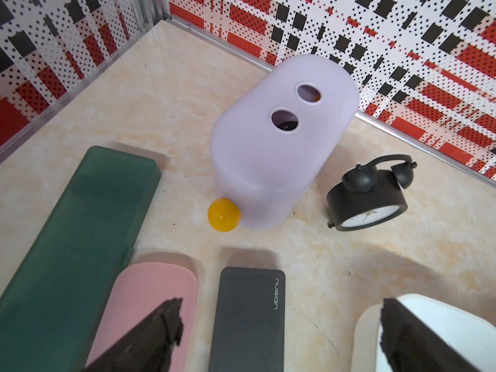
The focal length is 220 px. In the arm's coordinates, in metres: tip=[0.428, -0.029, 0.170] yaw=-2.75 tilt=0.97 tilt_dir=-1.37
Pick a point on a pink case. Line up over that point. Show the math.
Pink case: pixel (150, 283)
Spot straight below the gripper: (241, 309)
Offset right in the picture ≈ -0.089 m
Offset up in the picture ≈ 0.021 m
Picture right, in the arm's axes = (cos(yaw), sin(yaw)) = (cos(-2.75), sin(-2.75)) = (-0.924, -0.382)
Picture up, in the arm's axes = (-sin(yaw), cos(yaw)) = (0.382, -0.924)
Move = offset right × picture right + offset up × picture up = -0.089 × (-0.924, -0.382) + 0.021 × (0.382, -0.924) = (0.090, 0.015) m
Goal = tip + move = (0.428, -0.029) + (0.090, 0.015) = (0.518, -0.014) m
Length of the move = √(0.090² + 0.015²) = 0.091 m
Lined up before the move (within 0.02 m)? 0.091 ≥ 0.02, so no
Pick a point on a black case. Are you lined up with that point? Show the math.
Black case: pixel (247, 358)
Spot straight below the gripper: (241, 309)
Offset right in the picture ≈ 0.008 m
Offset up in the picture ≈ -0.037 m
Picture right, in the arm's axes = (cos(yaw), sin(yaw)) = (cos(-2.75), sin(-2.75)) = (-0.924, -0.382)
Picture up, in the arm's axes = (-sin(yaw), cos(yaw)) = (0.382, -0.924)
Move = offset right × picture right + offset up × picture up = 0.008 × (-0.924, -0.382) + (-0.037) × (0.382, -0.924) = (-0.022, 0.031) m
Goal = tip + move = (0.428, -0.029) + (-0.022, 0.031) = (0.406, 0.002) m
Length of the move = √((-0.022)² + 0.031²) = 0.038 m
Lined up (within 0.02 m)? 0.038 ≥ 0.02, so no
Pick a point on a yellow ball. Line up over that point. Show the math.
Yellow ball: pixel (223, 213)
Spot straight below the gripper: (241, 309)
Offset right in the picture ≈ -0.028 m
Offset up in the picture ≈ 0.074 m
Picture right, in the arm's axes = (cos(yaw), sin(yaw)) = (cos(-2.75), sin(-2.75)) = (-0.924, -0.382)
Picture up, in the arm's axes = (-sin(yaw), cos(yaw)) = (0.382, -0.924)
Move = offset right × picture right + offset up × picture up = -0.028 × (-0.924, -0.382) + 0.074 × (0.382, -0.924) = (0.054, -0.058) m
Goal = tip + move = (0.428, -0.029) + (0.054, -0.058) = (0.482, -0.087) m
Length of the move = √(0.054² + (-0.058)²) = 0.079 m
Lined up before the move (within 0.02 m)? 0.079 ≥ 0.02, so no
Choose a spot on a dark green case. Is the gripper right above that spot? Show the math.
Dark green case: pixel (31, 346)
Spot straight below the gripper: (241, 309)
Offset right in the picture ≈ -0.159 m
Offset up in the picture ≈ -0.023 m
Picture right, in the arm's axes = (cos(yaw), sin(yaw)) = (cos(-2.75), sin(-2.75)) = (-0.924, -0.382)
Picture up, in the arm's axes = (-sin(yaw), cos(yaw)) = (0.382, -0.924)
Move = offset right × picture right + offset up × picture up = -0.159 × (-0.924, -0.382) + (-0.023) × (0.382, -0.924) = (0.138, 0.082) m
Goal = tip + move = (0.428, -0.029) + (0.138, 0.082) = (0.566, 0.053) m
Length of the move = √(0.138² + 0.082²) = 0.161 m
Lined up (within 0.02 m)? 0.161 ≥ 0.02, so no
